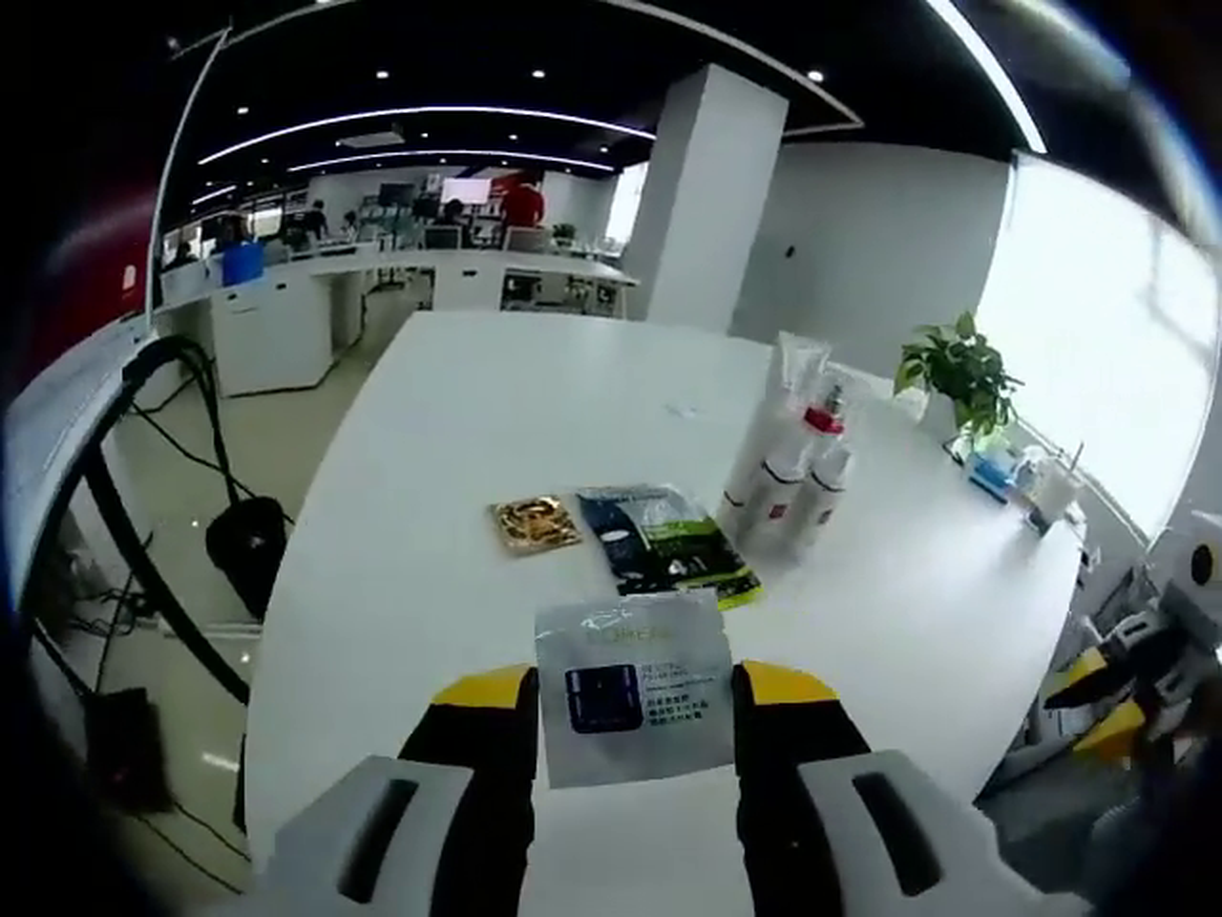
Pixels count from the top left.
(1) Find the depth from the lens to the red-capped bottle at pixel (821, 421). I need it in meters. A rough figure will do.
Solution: 0.30 m
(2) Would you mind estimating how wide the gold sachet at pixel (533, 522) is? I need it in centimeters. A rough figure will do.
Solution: 6 cm
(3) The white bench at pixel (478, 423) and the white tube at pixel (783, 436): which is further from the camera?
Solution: The white bench
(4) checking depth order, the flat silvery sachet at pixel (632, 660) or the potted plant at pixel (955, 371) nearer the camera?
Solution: The flat silvery sachet
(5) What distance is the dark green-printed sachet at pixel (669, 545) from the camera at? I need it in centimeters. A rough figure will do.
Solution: 32 cm
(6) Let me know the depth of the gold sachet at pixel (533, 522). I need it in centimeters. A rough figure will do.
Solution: 31 cm
